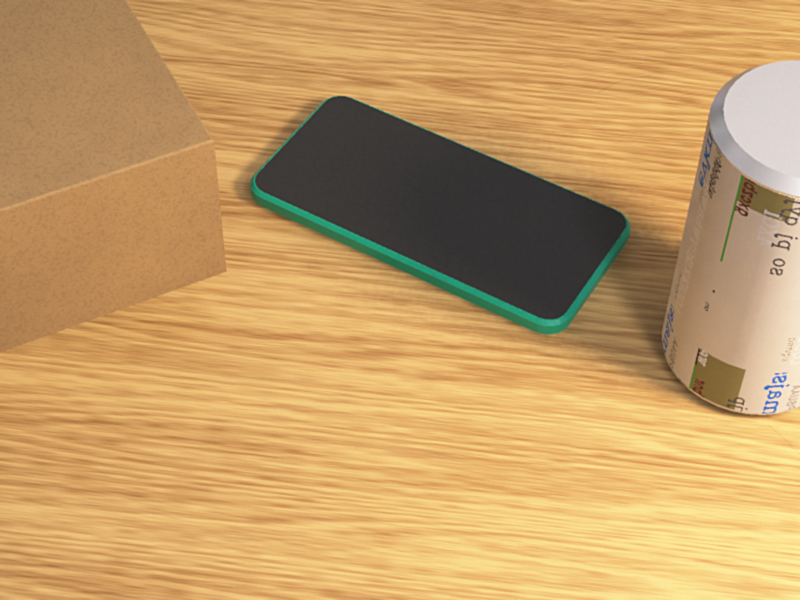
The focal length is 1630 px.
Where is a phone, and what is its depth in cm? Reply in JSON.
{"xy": [443, 213], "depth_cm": 66.2}
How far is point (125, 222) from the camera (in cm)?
60.3
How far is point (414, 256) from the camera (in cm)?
64.6
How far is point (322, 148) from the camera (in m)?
0.685
